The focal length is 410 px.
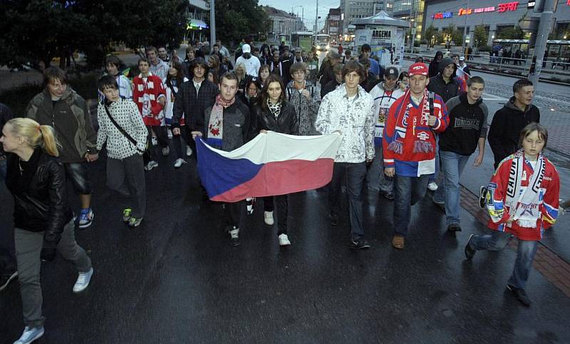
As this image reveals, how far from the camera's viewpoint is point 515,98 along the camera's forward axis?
5.39m

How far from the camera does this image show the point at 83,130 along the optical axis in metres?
5.11

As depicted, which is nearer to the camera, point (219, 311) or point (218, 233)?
point (219, 311)

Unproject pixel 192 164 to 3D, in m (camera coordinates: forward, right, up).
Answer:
(8.38, -1.88, 0.15)

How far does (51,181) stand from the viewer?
3289 mm

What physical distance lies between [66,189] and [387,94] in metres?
4.89

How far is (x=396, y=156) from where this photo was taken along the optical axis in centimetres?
479

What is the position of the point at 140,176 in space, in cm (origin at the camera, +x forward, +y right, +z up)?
(537, -188, -6)

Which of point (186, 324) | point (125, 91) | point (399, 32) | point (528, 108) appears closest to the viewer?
point (186, 324)

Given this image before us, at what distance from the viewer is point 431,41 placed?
245 ft

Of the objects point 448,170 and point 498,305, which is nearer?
point 498,305

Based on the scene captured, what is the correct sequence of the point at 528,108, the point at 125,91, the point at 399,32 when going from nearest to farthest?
the point at 528,108, the point at 125,91, the point at 399,32

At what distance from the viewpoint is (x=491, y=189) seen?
395 cm

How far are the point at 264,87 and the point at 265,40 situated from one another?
73006 millimetres

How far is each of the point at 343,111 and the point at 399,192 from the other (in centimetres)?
117

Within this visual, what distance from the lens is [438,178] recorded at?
769cm

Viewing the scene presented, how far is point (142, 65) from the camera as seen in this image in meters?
7.41

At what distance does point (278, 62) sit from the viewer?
1464 cm

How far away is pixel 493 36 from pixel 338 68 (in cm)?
7609

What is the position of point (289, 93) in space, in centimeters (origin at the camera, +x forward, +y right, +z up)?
(704, 8, 133)

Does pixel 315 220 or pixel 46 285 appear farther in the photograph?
pixel 315 220

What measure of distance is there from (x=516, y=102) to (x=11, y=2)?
1244 centimetres

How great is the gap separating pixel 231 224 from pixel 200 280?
96 centimetres
